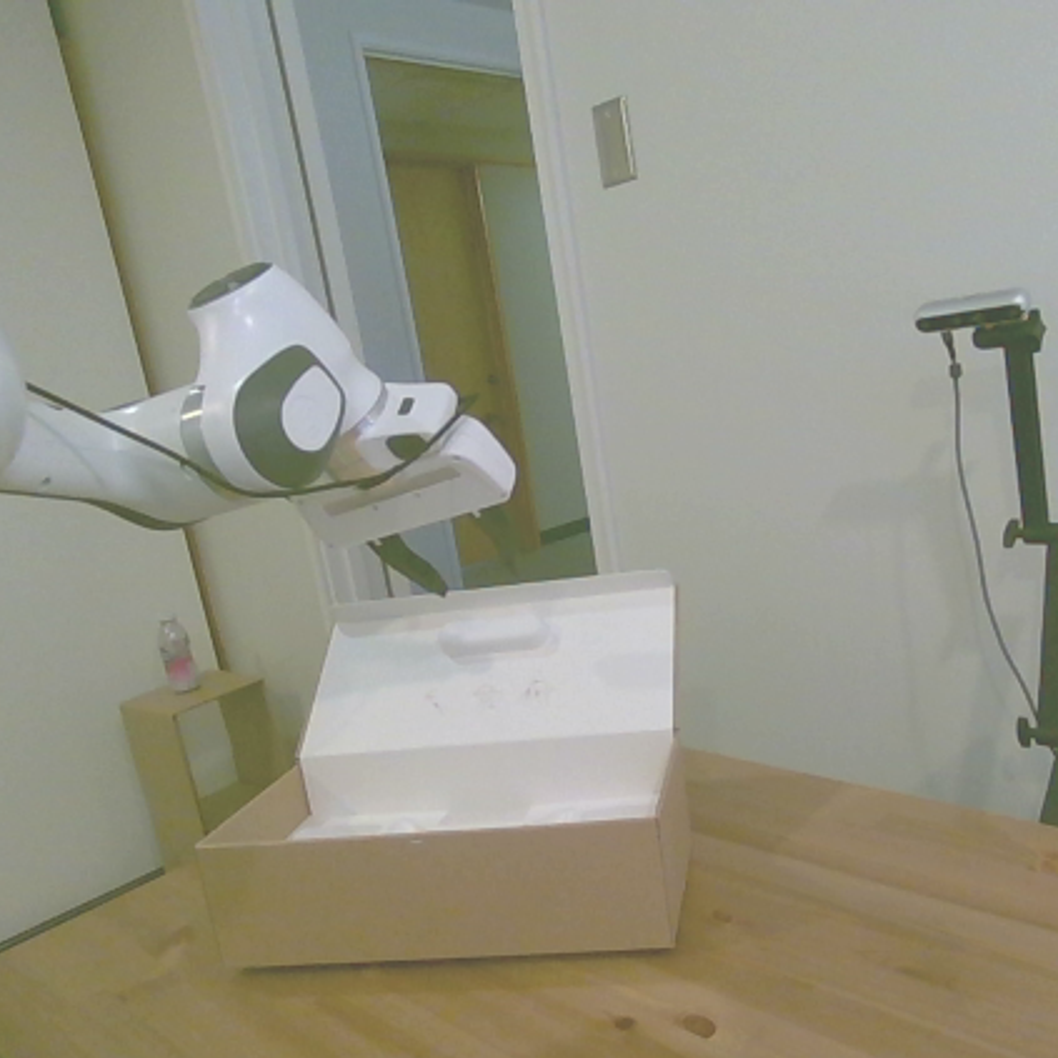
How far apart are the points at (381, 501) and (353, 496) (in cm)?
2.5
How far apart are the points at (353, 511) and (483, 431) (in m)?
0.14
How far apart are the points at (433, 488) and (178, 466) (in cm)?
20.8
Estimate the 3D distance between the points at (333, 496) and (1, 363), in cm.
35.6
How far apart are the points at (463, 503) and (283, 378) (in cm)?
20.3
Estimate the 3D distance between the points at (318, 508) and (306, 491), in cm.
2.1
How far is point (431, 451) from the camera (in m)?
0.80
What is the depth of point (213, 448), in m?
0.67
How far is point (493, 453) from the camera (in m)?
0.82
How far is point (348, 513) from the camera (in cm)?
87.0
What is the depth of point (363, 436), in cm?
78.1
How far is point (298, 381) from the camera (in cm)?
69.2
